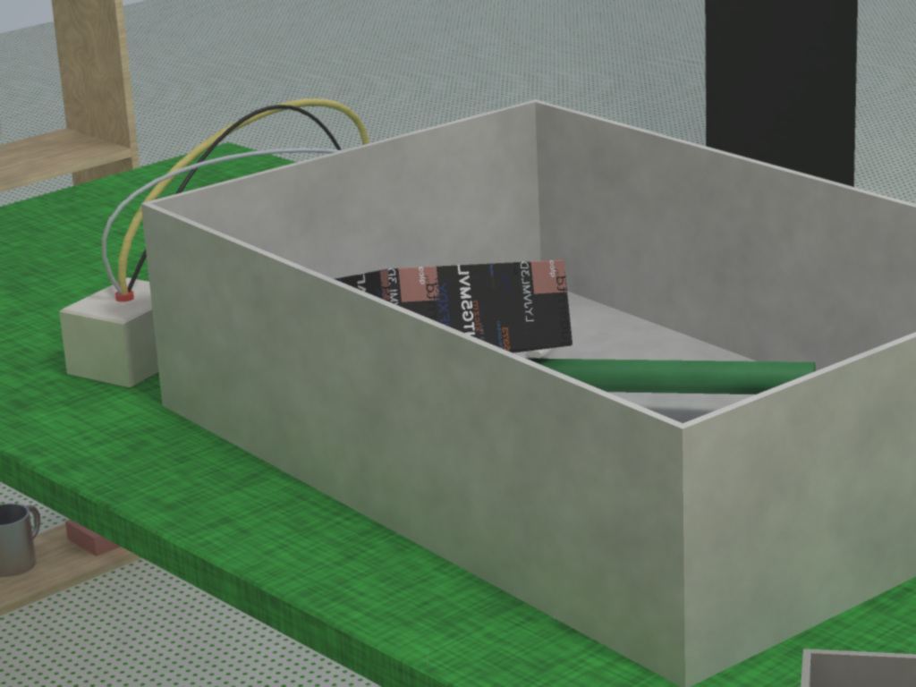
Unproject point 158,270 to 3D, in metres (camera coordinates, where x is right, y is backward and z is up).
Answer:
(-0.232, -1.687, 0.057)

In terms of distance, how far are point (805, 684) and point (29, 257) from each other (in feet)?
3.644

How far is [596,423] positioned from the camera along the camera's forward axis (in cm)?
129.9

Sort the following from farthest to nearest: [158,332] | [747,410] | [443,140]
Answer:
[443,140]
[158,332]
[747,410]

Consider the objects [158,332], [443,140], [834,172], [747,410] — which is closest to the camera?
[747,410]

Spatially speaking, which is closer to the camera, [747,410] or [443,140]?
[747,410]

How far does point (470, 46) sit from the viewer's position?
5.807 meters

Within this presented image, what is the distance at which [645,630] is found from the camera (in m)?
1.315

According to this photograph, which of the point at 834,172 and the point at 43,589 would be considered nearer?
the point at 43,589

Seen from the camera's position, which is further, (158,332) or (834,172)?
(834,172)

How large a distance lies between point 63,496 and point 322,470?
0.667 feet

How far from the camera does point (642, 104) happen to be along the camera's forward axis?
5200 mm

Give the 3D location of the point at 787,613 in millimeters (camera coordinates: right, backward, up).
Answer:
(203, -1342, -166)

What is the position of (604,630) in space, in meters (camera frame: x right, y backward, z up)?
(0.091, -1.349, -0.178)

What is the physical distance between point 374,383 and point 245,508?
5.99 inches

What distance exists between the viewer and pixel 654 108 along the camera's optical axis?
515.9 cm

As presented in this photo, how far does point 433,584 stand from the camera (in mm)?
1438

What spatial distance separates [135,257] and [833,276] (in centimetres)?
73.0

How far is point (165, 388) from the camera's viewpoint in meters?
1.731

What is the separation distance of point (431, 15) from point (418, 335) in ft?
15.857

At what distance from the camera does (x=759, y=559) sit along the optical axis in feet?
4.303

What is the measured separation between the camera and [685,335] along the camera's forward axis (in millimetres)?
1821

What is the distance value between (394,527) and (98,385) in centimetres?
38.5
